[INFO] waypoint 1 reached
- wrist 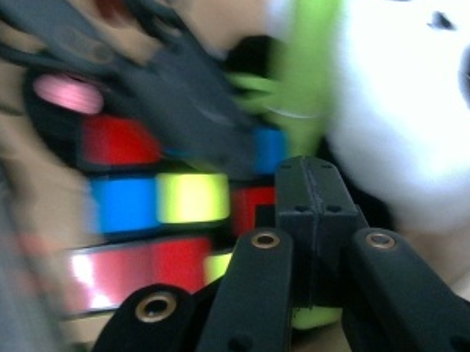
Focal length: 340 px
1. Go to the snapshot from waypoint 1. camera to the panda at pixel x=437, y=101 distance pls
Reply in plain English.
It's 11.3 centimeters away.
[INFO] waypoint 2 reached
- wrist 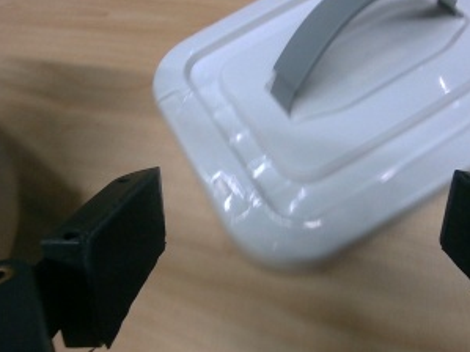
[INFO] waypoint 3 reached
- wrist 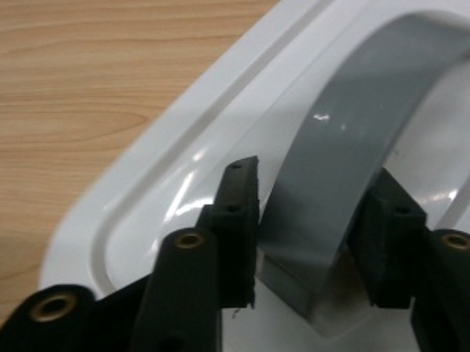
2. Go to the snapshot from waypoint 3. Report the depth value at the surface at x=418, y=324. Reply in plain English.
6.8 centimeters, roughly.
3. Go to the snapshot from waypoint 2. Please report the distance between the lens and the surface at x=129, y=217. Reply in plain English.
I'd estimate 8.1 centimeters.
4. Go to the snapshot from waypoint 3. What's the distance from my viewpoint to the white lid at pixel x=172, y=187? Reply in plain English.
Close to 14.1 centimeters.
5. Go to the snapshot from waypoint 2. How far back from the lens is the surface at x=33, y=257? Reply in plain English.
Its depth is about 19.3 centimeters.
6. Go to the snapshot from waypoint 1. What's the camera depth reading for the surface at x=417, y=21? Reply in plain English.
I'd say 11.6 centimeters.
